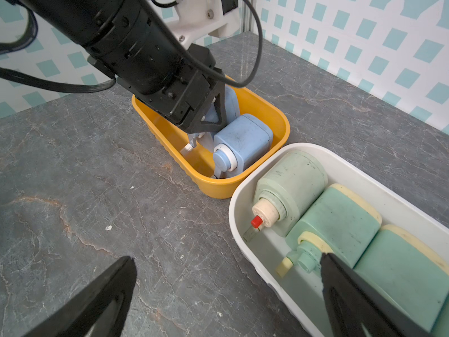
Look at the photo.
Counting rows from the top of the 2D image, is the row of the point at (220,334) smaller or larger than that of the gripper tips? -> larger
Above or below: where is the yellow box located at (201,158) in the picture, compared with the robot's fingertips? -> above
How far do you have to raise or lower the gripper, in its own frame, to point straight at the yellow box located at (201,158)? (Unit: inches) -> down 2
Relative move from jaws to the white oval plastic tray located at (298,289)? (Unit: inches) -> right 3 / down 5 / forward 3
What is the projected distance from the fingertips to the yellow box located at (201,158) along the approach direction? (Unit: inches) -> 9
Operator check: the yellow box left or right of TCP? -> left
